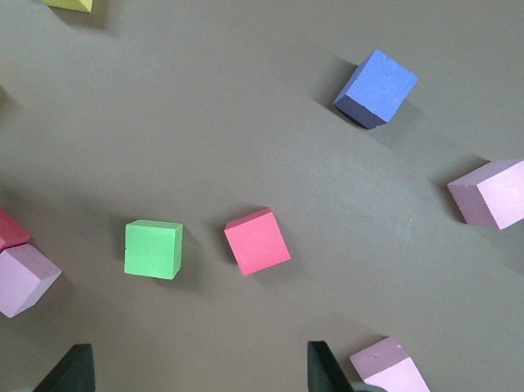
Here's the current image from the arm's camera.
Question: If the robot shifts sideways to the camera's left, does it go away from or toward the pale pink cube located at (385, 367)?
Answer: away from

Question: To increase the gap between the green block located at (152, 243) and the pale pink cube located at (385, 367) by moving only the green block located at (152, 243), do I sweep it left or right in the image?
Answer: left

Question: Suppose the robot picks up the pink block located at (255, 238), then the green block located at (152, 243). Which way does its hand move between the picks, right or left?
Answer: left

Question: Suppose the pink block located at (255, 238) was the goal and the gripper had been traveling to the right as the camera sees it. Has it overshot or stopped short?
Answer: stopped short

